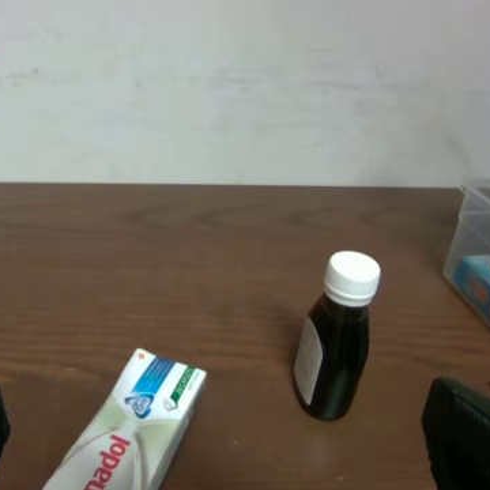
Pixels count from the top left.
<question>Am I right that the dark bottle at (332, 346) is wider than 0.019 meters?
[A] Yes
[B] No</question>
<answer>[A] Yes</answer>
